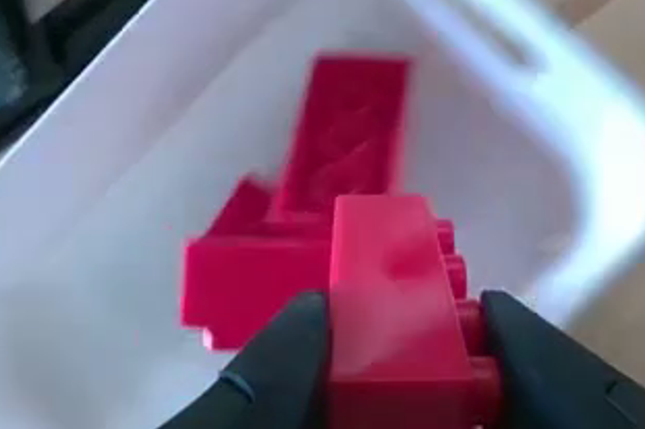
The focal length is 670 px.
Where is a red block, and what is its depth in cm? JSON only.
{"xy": [413, 394], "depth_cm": 8.0}
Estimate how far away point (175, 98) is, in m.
0.23
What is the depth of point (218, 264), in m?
0.17
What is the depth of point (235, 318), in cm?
17.1
